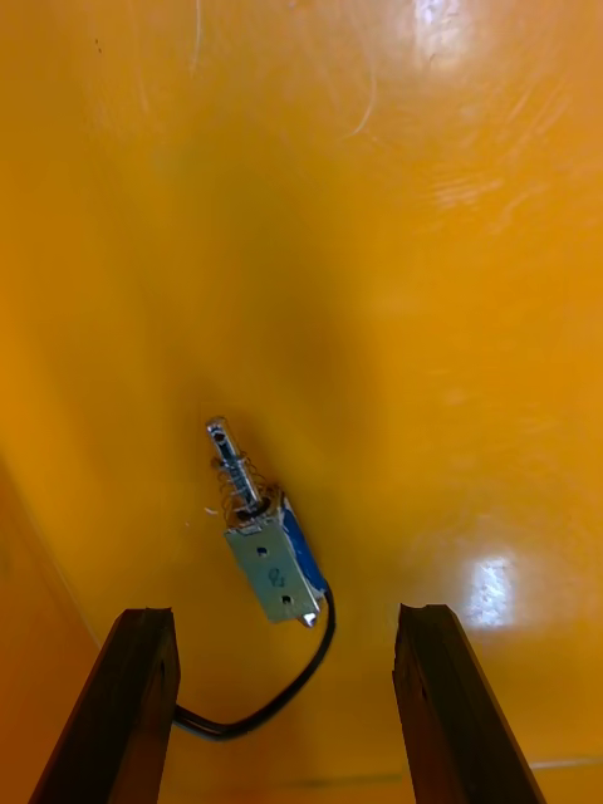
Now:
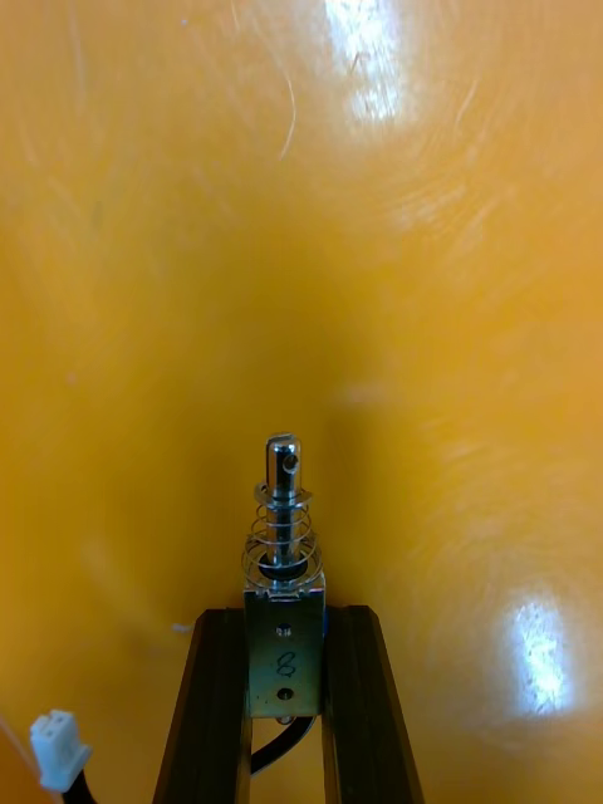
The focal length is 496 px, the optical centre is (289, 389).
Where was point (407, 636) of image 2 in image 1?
[392, 539]
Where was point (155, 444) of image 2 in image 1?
[214, 358]
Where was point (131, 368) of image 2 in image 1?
[204, 293]
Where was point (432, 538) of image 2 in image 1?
[425, 464]
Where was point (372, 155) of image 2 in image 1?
[431, 142]
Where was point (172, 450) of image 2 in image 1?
[228, 365]
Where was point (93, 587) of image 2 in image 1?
[146, 467]
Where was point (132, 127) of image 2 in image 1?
[235, 90]
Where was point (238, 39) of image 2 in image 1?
[336, 26]
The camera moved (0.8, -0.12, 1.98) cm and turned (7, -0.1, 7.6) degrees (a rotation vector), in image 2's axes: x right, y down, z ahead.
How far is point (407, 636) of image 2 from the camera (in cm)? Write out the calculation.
In image 1: (392, 539)
Lens distortion: small
Corrected for the turn = (392, 539) rotated by (-7, 0.1, -7.6) degrees = (421, 592)
Parallax in y = 592 - 636 = -44 px
Pixels from centre = 592 - 389 = 203 px
Depth = (focal length * move down - pixels from centre * move ahead) / parallax = (496 * (-0.12) - 203 * 1.98) / (-44) = (-59.52 - 401.94) / (-44) = -461.46 / (-44) = 10.5 cm
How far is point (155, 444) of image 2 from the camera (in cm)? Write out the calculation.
In image 1: (214, 358)
Lens distortion: small
Corrected for the turn = (214, 358) rotated by (-7, 0.1, -7.6) degrees = (215, 429)
Parallax in x = 215 - 155 = 60 px
Pixels from centre = 215 - 289 = -74 px
Depth = (focal length * move right - pixels from centre * move ahead) / parallax = (496 * 0.8 - (-74) * 1.98) / 60 = (396.8 - (-146.52)) / 60 = 543.32 / 60 = 9.1 cm
